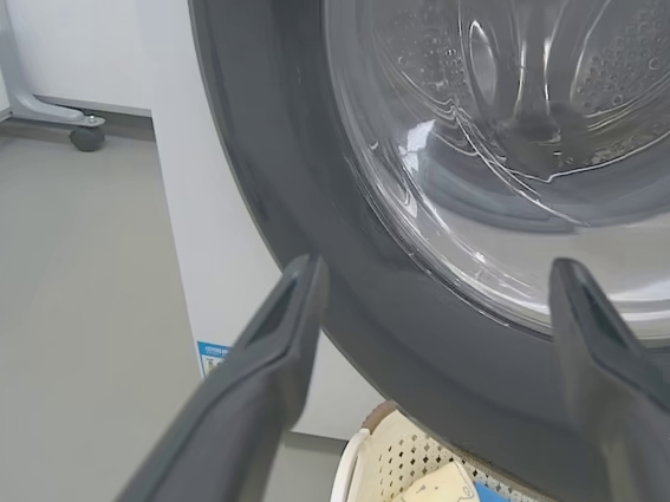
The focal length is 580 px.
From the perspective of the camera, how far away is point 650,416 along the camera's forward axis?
7.0 cm

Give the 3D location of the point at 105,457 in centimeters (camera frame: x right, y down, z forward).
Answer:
(-22.9, 20.9, 65.9)

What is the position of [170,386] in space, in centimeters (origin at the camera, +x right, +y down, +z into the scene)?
(-18.4, 15.5, 72.9)

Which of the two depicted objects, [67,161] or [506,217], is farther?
[67,161]

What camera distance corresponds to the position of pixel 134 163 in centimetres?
118.3

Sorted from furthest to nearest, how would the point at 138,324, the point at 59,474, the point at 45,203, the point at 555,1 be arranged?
the point at 45,203 > the point at 138,324 > the point at 59,474 > the point at 555,1

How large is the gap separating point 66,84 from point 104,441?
83.7cm

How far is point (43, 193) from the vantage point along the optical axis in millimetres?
1094

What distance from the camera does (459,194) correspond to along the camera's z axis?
0.44 metres

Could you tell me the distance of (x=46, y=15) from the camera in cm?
115.7

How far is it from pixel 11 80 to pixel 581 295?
1.35 metres

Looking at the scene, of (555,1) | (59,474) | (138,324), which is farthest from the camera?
(138,324)

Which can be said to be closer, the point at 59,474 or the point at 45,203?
the point at 59,474

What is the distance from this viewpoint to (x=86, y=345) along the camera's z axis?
0.79m

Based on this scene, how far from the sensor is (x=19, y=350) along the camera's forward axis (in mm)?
789

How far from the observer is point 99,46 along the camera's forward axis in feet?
3.85

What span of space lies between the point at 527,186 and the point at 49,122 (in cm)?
113.0

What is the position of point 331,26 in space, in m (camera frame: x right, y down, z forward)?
(-0.003, -0.147, 0.374)

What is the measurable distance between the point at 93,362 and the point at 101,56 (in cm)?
68.6

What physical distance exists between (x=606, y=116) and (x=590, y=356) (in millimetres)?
376

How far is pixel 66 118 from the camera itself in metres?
1.25

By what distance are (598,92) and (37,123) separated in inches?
47.60

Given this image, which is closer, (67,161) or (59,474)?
(59,474)
